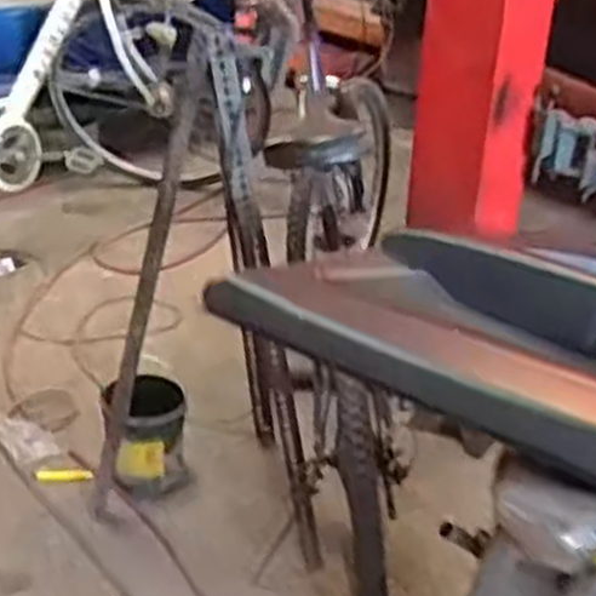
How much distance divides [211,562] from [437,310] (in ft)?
3.509

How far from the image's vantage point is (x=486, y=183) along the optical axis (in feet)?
8.529

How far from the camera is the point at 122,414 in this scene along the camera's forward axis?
6.564 feet

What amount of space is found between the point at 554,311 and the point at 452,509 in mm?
1050

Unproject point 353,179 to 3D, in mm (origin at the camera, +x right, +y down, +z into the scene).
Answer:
(153, -308, 2662)

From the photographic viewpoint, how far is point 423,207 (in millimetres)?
2916

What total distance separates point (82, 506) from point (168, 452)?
0.211 m

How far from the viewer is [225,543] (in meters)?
2.029

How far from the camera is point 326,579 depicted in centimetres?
192.8

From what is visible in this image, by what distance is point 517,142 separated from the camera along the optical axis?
99.28 inches

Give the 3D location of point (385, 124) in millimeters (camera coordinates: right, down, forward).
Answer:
(257, -485, 2847)

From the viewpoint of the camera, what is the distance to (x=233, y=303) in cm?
108.0

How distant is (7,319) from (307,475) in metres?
1.247

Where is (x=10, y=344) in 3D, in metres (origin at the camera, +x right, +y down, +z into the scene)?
(-0.733, 0.132, 2.657)

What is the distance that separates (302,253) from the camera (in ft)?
7.733

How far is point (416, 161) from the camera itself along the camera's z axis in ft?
9.511

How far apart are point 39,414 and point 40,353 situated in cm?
30.0
